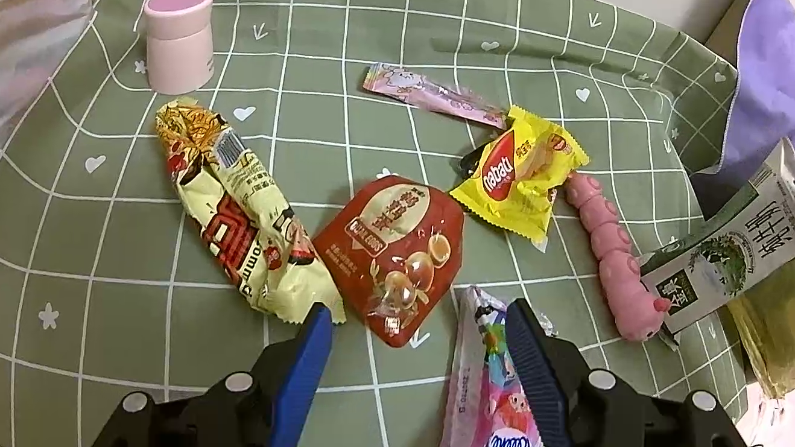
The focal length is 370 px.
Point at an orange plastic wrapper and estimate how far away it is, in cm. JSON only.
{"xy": [391, 247], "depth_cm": 17.6}
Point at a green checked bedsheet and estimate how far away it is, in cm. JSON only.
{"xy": [643, 95], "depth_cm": 31.6}
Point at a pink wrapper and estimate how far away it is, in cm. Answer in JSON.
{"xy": [385, 78], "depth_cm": 27.0}
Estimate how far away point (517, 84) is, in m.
0.311
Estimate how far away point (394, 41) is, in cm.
28.7
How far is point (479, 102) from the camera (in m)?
0.295
